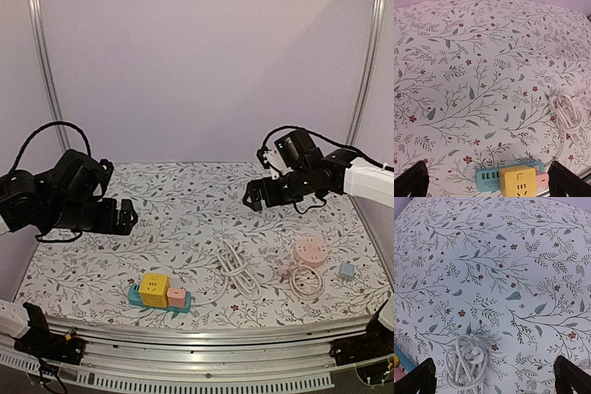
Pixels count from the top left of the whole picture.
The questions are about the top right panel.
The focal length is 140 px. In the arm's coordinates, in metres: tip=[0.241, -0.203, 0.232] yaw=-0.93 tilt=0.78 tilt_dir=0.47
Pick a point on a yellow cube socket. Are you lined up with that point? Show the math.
Yellow cube socket: at (518, 187)
Spot straight below the gripper: (471, 153)
Error right in the image ~ 0.078 m
Error up in the image ~ -0.061 m
Image right, in the arm's axes = (cos(yaw), sin(yaw)) = (cos(-0.93), sin(-0.93)) = (0.598, -0.802)
Image up, in the arm's axes = (-sin(yaw), cos(yaw)) = (0.802, 0.598)
Move = error right * image right + error up * image up = 0.078 * (0.598, -0.802) + (-0.061) * (0.802, 0.598) = (-0.002, -0.099) m
Goal = tip + move = (0.241, -0.203) + (-0.002, -0.099) = (0.239, -0.302) m
Length of the move = sqrt((-0.002)**2 + (-0.099)**2) = 0.099 m
Lined up (within 0.02 m)? 0.099 >= 0.02, so no
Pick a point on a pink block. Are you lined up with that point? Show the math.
Pink block: at (542, 180)
Spot straight below the gripper: (471, 153)
Error right in the image ~ 0.136 m
Error up in the image ~ -0.058 m
Image right, in the arm's axes = (cos(yaw), sin(yaw)) = (cos(-0.93), sin(-0.93)) = (0.598, -0.802)
Image up, in the arm's axes = (-sin(yaw), cos(yaw)) = (0.802, 0.598)
Move = error right * image right + error up * image up = 0.136 * (0.598, -0.802) + (-0.058) * (0.802, 0.598) = (0.035, -0.144) m
Goal = tip + move = (0.241, -0.203) + (0.035, -0.144) = (0.276, -0.347) m
Length of the move = sqrt(0.035**2 + (-0.144)**2) = 0.148 m
Lined up (within 0.02 m)? 0.148 >= 0.02, so no
